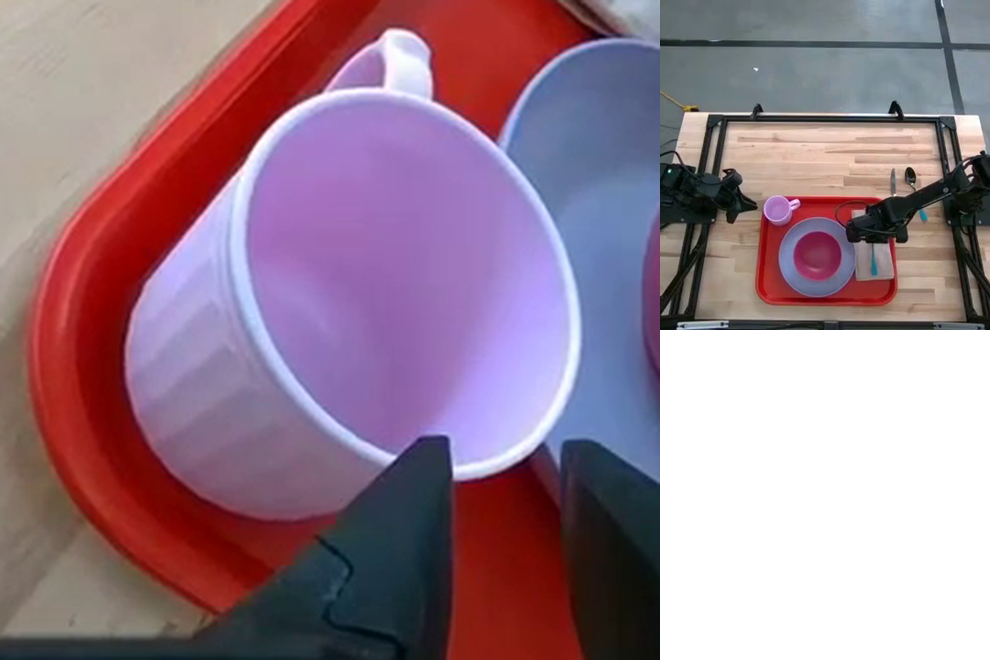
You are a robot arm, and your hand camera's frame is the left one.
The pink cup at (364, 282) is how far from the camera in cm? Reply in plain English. 24 centimetres or so.
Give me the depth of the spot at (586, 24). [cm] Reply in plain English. 39 centimetres, roughly.
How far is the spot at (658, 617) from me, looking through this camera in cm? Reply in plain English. It's roughly 7 centimetres from the lens.
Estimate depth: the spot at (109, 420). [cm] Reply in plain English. Looks like 21 centimetres.
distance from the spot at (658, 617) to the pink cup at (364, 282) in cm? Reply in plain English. Somewhere around 18 centimetres.
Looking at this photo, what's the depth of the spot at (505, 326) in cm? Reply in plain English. Around 20 centimetres.
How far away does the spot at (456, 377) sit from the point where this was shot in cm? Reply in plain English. Roughly 22 centimetres from the viewpoint.
